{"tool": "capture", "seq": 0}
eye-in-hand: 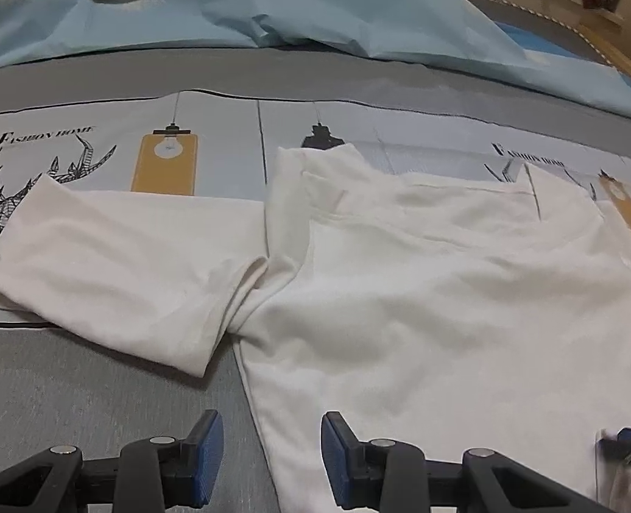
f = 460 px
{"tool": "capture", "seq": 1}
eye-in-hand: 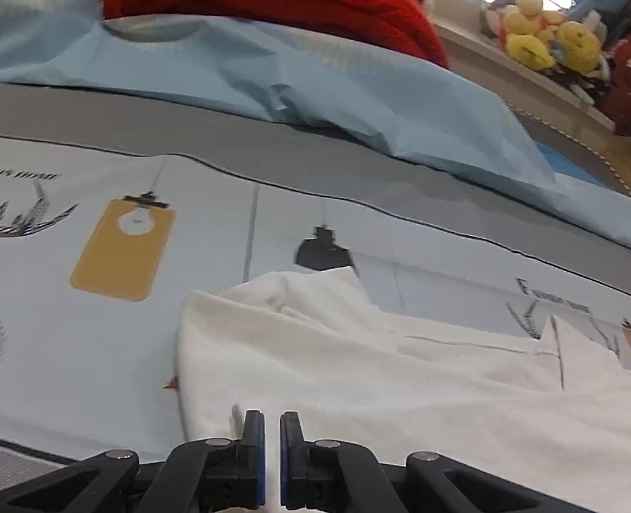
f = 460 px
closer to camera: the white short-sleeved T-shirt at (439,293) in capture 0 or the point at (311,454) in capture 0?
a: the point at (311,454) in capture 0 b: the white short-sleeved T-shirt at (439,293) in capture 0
a
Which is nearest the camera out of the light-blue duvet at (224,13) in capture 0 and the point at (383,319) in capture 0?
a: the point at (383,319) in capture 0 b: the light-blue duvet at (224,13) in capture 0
a
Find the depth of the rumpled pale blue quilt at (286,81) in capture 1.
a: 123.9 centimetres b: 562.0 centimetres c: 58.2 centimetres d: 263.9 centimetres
c
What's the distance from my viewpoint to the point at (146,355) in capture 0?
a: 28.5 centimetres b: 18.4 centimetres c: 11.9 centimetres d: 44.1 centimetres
a
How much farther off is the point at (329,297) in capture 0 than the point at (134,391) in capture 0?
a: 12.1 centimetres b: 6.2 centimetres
b
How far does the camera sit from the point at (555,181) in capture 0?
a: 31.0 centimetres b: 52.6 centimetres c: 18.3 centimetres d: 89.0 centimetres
b
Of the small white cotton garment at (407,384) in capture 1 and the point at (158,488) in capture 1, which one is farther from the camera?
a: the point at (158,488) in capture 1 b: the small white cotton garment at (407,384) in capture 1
b
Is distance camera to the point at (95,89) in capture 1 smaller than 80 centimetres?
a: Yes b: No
a
